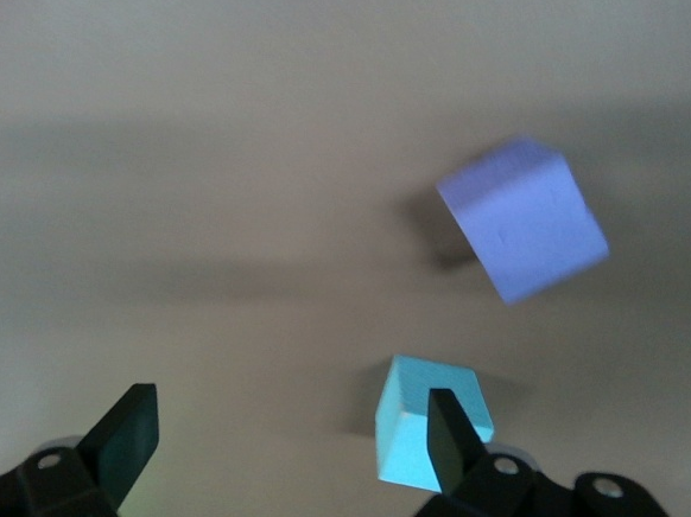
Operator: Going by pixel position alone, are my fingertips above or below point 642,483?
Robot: The fingertips appear above point 642,483 in the picture.
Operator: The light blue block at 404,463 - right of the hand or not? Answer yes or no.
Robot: Yes.
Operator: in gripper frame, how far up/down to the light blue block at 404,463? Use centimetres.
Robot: Shift 9.5 centimetres down.
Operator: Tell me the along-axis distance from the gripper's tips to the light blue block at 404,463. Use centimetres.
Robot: 12.3 centimetres forward.
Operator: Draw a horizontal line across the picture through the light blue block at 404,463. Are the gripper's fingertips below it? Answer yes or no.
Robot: No.
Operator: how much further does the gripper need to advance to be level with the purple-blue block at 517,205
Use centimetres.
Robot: The purple-blue block at 517,205 is 6.5 centimetres ahead.
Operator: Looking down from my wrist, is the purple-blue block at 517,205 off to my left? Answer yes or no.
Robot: No.
